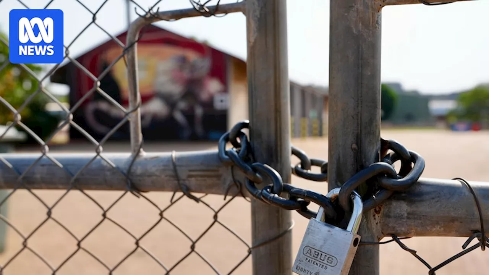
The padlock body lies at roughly 519mm from the camera.
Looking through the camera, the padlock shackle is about 523mm away.
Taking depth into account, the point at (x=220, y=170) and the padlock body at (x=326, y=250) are 179mm apart.
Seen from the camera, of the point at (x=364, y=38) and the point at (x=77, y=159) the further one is the point at (x=77, y=159).
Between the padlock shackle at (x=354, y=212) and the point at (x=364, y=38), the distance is 151mm.
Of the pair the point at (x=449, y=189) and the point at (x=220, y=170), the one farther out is the point at (x=220, y=170).
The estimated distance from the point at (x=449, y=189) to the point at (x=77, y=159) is 415mm.
